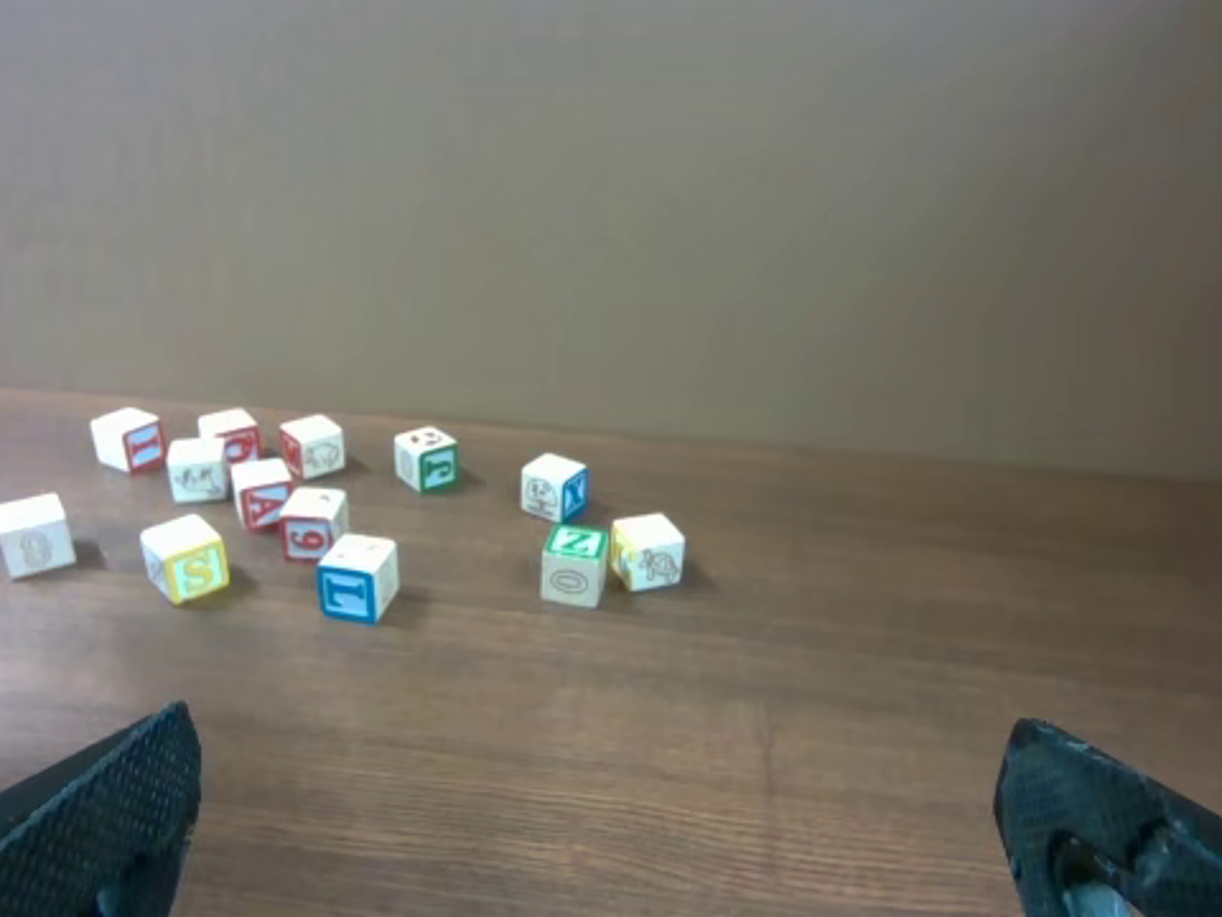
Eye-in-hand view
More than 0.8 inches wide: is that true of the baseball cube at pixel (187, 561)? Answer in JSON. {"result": true}
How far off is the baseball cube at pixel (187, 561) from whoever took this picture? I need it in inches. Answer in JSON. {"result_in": 16.3}
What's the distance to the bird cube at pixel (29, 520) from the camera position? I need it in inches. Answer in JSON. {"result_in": 16.6}
